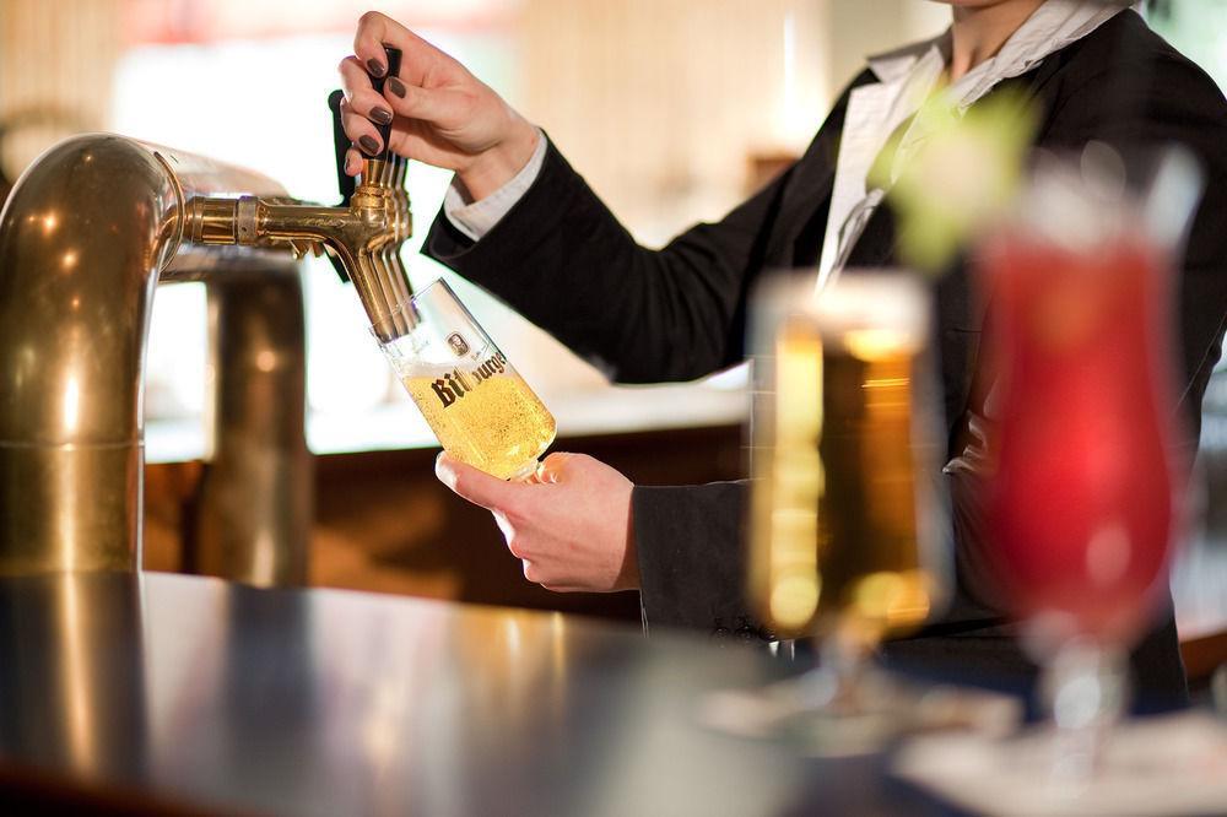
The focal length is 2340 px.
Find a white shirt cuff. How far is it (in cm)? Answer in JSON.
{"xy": [495, 201], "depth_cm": 150.2}
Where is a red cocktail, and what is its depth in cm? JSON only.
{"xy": [1082, 432], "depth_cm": 81.7}
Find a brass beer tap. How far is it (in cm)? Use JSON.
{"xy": [331, 227], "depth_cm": 123.1}
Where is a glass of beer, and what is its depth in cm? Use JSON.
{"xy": [841, 502], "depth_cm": 90.5}
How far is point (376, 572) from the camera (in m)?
2.06
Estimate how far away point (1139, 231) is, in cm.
82.2
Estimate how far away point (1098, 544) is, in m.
0.81
